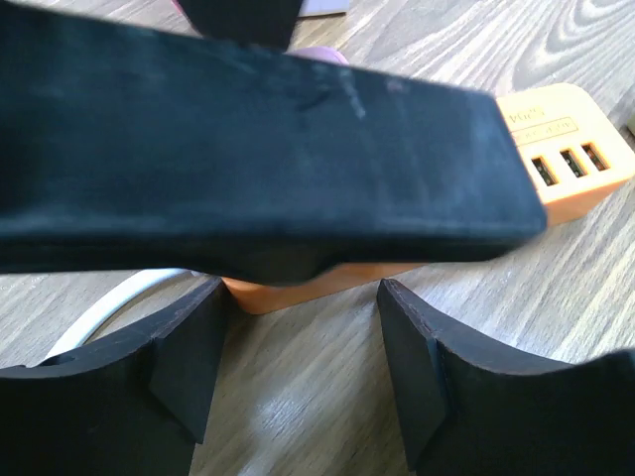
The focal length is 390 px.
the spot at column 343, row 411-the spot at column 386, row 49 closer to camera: The spot at column 343, row 411
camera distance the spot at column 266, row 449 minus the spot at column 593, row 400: 9.1 cm
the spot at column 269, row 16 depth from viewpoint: 11.7 cm
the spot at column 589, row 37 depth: 21.1 cm
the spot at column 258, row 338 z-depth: 14.6 cm
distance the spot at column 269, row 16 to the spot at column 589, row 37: 19.3 cm
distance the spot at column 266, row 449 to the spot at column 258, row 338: 3.8 cm
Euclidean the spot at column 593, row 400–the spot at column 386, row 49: 20.4 cm
